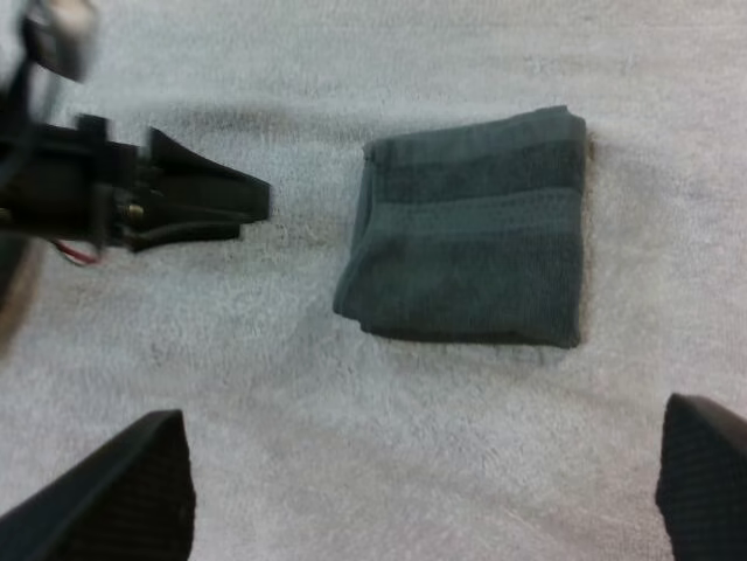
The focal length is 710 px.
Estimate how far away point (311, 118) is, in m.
0.534
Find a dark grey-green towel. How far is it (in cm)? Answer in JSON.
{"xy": [468, 251], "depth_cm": 45.9}
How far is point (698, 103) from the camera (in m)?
0.448
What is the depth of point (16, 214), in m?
0.383
